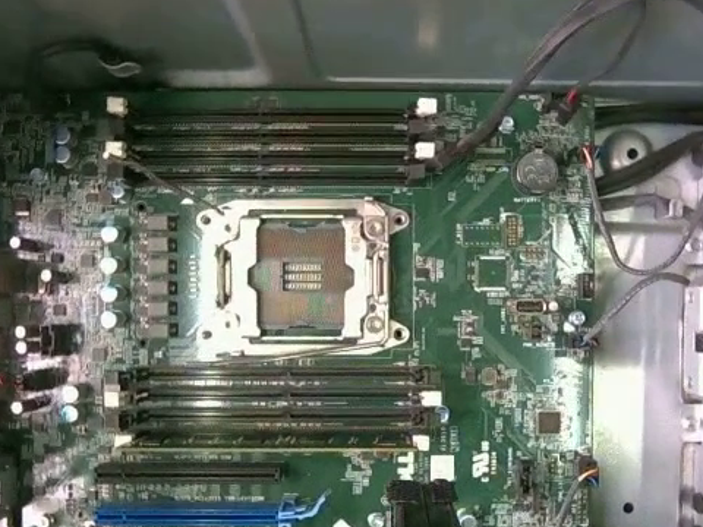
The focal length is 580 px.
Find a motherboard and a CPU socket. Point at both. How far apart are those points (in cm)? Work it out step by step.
Motherboard: at (276, 315), depth ≈ 28.2 cm
CPU socket: at (293, 270), depth ≈ 28.2 cm
Difference across the image ≈ 2.4 cm
Depth difference = 28.2 - 28.2 = 0.0 cm
Straight-line distance = √(difference across the image² + depth difference²) = √(2.4² + 0.0²) = 2.4 cm
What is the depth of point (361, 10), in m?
0.21
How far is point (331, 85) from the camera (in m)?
0.28
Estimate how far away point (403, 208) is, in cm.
28.4
